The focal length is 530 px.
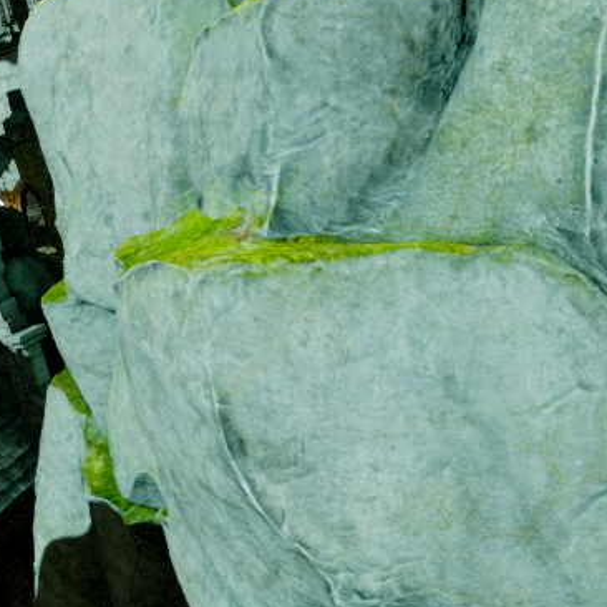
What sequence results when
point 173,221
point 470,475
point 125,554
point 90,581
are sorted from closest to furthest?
point 470,475, point 173,221, point 125,554, point 90,581

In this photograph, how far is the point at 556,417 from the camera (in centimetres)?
218

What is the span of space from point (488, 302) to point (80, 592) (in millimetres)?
6027

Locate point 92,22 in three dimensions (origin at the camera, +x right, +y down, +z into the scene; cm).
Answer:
(-171, -227, 397)

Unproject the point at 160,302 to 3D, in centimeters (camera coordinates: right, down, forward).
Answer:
(-66, -1, 234)

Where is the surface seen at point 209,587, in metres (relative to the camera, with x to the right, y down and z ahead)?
(-0.58, 1.68, 3.22)

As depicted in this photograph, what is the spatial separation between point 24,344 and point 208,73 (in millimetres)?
11852

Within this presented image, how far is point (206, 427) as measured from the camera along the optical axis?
222 centimetres

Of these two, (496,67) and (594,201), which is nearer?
(594,201)

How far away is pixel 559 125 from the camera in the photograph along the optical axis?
210 centimetres

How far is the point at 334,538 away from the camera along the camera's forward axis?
7.21 feet

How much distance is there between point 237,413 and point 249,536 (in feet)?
2.32

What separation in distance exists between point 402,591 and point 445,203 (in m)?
1.61

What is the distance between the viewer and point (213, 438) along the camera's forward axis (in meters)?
2.21

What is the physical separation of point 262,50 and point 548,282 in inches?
59.9

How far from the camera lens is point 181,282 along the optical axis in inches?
85.7

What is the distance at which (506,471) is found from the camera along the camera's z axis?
2.21m

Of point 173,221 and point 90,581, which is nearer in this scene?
point 173,221

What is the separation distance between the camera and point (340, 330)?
6.85 ft

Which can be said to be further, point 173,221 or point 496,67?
point 173,221

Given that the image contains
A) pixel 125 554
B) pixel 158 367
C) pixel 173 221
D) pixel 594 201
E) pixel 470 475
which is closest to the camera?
pixel 594 201

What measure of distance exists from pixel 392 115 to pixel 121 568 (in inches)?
189

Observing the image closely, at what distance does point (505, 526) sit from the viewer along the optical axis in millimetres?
2234
